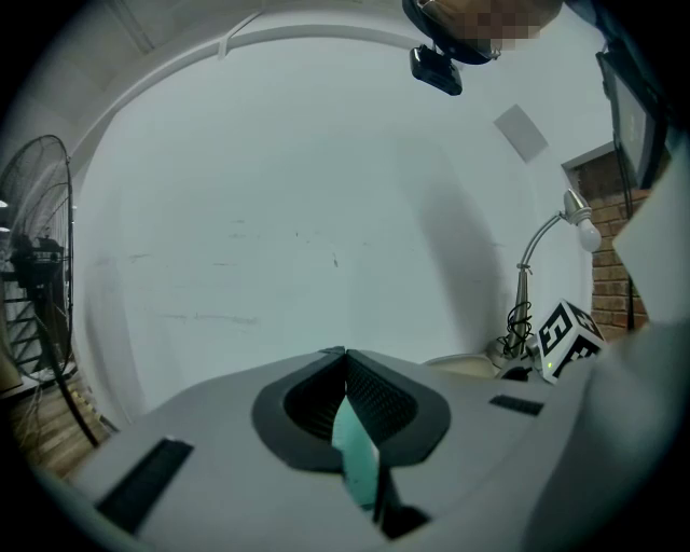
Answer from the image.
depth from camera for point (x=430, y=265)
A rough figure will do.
I'd say 0.34m.

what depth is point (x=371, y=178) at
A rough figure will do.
About 0.33m.

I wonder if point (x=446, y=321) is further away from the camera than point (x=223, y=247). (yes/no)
yes

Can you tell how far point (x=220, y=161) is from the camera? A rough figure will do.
0.29m or so.

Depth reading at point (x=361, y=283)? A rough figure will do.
Close to 0.33m.

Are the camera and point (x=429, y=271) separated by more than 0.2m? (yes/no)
yes

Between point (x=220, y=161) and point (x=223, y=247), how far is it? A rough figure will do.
About 0.22m apart.

